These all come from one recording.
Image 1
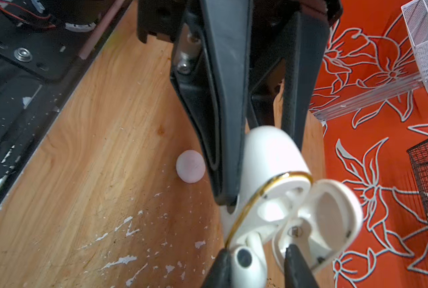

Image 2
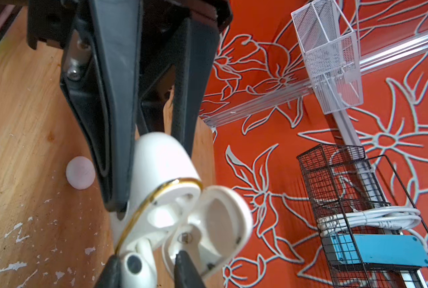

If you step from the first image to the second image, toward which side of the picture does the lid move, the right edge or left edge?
left edge
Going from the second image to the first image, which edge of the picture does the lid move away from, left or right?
left
